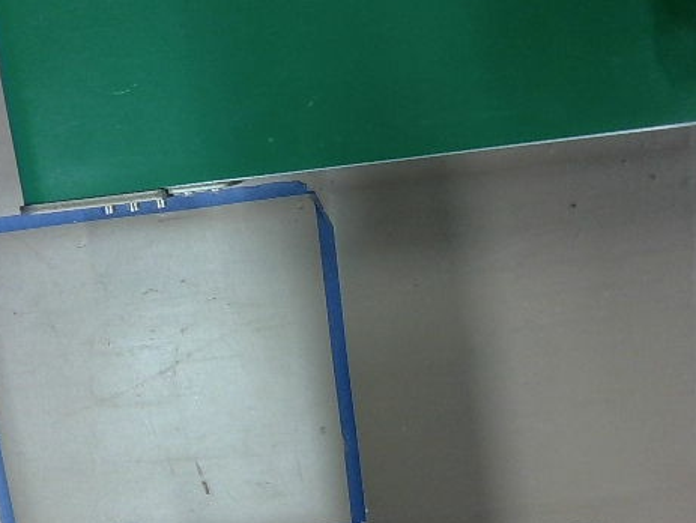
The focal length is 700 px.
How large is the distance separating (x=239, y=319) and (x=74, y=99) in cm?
17.0

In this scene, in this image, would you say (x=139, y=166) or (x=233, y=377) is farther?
(x=233, y=377)

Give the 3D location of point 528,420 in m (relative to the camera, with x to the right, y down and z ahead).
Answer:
(0.123, 0.108, 0.479)

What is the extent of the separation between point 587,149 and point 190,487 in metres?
0.34

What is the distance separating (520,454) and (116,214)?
315 millimetres

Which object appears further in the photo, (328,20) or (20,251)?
(20,251)

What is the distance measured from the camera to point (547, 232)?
18.25 inches

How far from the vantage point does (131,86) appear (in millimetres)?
365

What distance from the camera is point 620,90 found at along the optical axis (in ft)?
1.27

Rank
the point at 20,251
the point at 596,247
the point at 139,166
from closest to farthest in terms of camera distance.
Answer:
the point at 139,166, the point at 20,251, the point at 596,247

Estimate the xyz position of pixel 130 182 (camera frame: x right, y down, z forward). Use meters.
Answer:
(-0.117, -0.042, 0.370)

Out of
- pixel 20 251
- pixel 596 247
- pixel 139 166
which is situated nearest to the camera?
pixel 139 166

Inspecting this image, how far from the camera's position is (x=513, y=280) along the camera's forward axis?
0.47m

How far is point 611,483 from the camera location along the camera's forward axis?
0.49 metres

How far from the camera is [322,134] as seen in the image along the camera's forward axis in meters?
0.38

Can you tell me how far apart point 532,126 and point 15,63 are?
0.903 feet

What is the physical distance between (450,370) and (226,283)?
0.527 feet

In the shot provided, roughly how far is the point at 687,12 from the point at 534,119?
97mm

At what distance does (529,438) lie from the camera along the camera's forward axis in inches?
18.93

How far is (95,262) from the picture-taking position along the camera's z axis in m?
0.44

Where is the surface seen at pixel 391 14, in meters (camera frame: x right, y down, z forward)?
(0.022, -0.129, 0.372)

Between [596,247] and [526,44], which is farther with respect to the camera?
[596,247]

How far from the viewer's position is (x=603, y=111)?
0.39 meters
